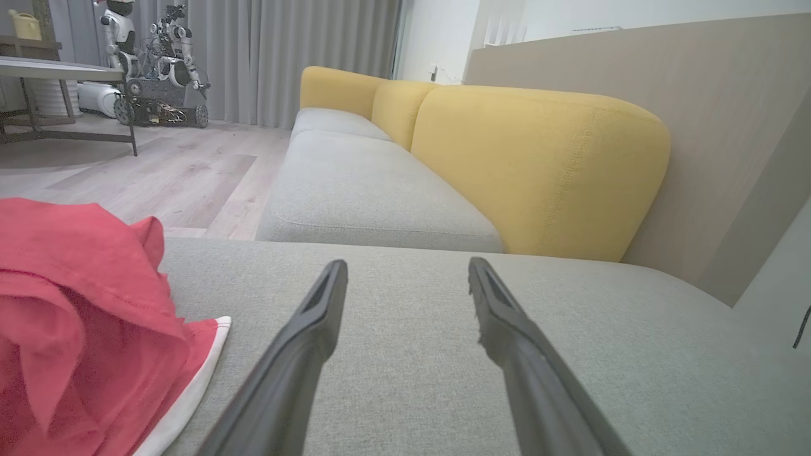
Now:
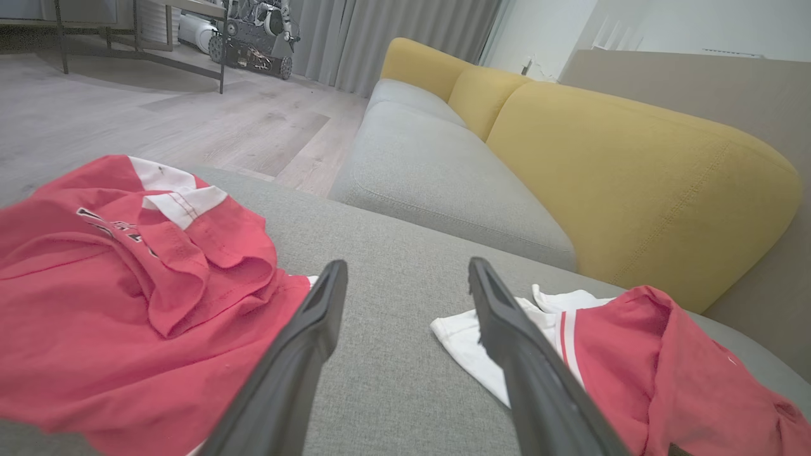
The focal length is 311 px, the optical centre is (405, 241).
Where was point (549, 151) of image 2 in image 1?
[462, 147]
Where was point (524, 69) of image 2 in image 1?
[433, 76]
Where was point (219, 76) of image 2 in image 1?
[130, 138]
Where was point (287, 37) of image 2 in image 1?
[197, 85]
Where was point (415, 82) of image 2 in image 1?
[335, 105]
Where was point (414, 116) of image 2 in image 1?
[334, 140]
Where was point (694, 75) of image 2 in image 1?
[568, 55]
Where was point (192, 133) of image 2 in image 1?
[110, 203]
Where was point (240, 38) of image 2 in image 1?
[146, 95]
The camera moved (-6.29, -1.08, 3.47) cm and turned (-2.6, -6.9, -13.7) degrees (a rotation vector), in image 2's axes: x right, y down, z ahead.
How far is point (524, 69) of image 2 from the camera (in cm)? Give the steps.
Match in image 1: (433, 76)
Lens distortion: small
Without the rotation = (433, 76) rotated by (2.6, 6.9, 13.7) degrees = (515, 70)
Disparity in x = 515 − 524 = -9 px, too small to triangulate
Depth by eye ≈ 209.1 cm
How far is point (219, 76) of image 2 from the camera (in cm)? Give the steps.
Match in image 1: (130, 138)
Lens distortion: too large to triangulate
Depth by eye ≈ 181.2 cm
